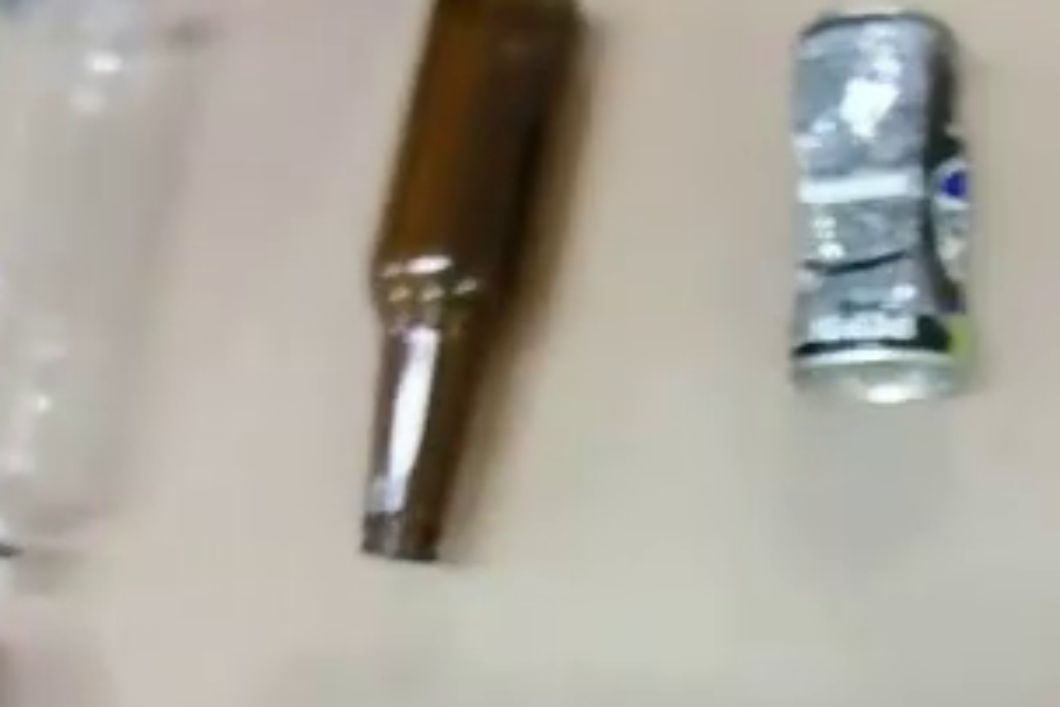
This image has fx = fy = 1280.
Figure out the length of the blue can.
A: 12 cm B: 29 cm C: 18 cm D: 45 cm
A
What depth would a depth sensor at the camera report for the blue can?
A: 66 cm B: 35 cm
B
